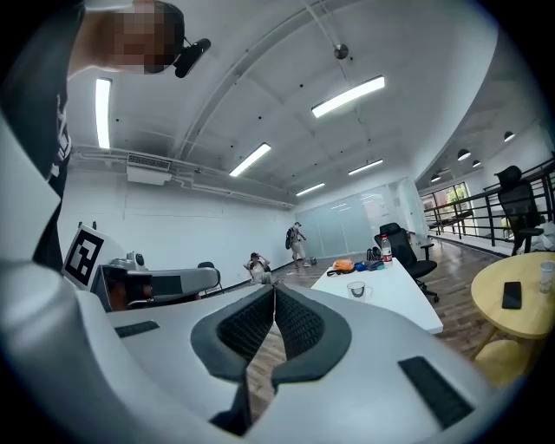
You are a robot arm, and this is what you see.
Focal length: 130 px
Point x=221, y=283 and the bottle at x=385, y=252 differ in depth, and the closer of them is the bottle at x=385, y=252.
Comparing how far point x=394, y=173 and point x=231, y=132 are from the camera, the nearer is point x=231, y=132.
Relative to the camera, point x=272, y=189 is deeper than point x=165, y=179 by 3.21 m.
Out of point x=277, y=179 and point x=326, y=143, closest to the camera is point x=326, y=143.
